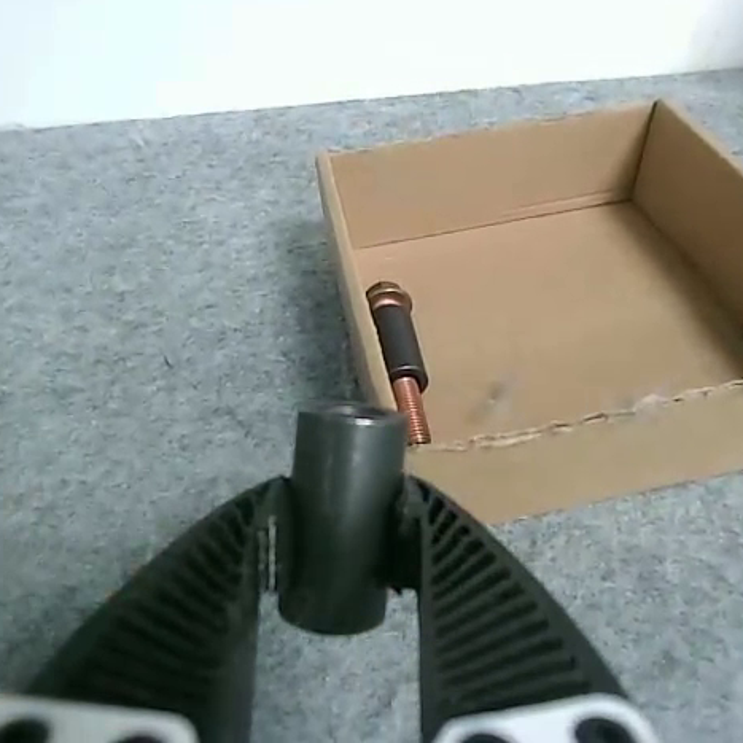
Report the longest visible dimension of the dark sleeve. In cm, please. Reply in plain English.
I make the dark sleeve about 3.6 cm.

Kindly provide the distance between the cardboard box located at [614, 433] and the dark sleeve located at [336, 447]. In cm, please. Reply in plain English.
approx 11.7 cm

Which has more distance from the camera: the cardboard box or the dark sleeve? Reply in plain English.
Probably the cardboard box.

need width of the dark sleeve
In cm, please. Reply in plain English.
Looks like 1.6 cm.

